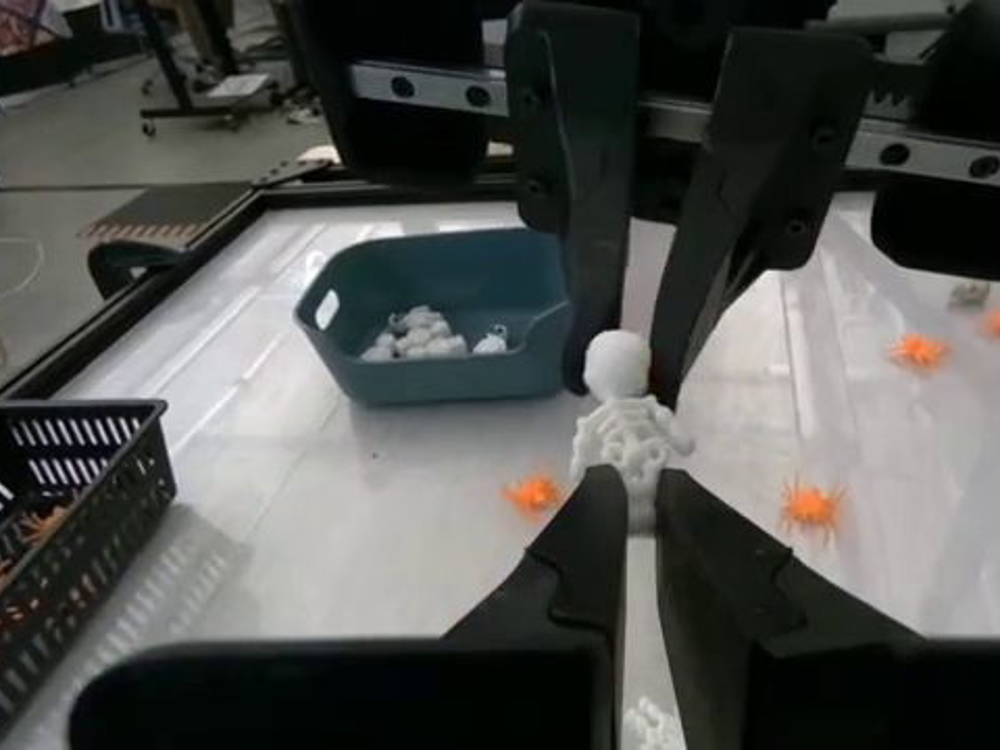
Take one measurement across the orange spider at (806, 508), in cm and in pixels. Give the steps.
True size ≈ 2.2 cm
Opposite edges: (783, 503), (836, 516)
Apparent size = √((836 − 783)² + (516 − 503)²) = 55 px
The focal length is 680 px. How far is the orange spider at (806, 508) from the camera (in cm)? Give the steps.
Depth = focal length × true size ÷ apparent size = 680 × 2.2 ÷ 55 = 27.2 cm
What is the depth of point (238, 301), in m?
0.501
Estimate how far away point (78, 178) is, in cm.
339.7
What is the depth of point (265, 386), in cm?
41.0
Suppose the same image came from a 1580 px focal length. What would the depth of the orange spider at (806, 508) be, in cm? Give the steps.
Depth = focal length × true size ÷ apparent size = 1580 × 2.2 ÷ 55 = 63.2 cm
